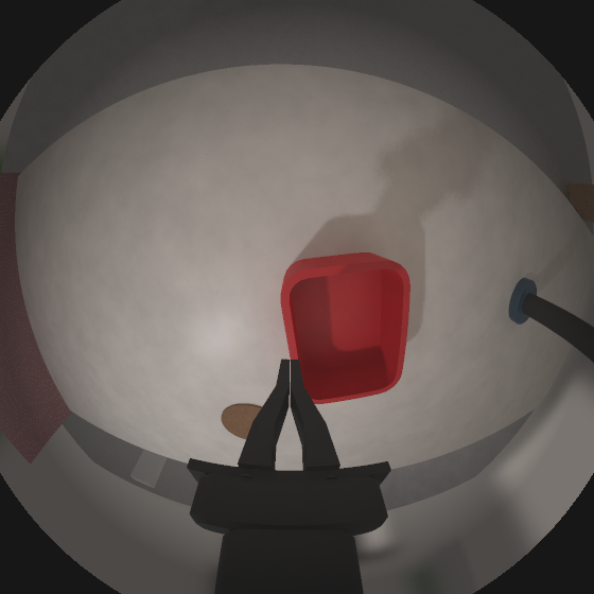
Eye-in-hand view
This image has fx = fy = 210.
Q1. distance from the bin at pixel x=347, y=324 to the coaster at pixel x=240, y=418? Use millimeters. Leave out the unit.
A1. 235

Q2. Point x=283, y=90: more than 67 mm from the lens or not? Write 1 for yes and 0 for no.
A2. 1

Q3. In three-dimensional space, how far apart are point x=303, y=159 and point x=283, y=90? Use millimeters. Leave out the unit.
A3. 100

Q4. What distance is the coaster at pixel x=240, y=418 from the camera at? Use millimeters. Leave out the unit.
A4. 308

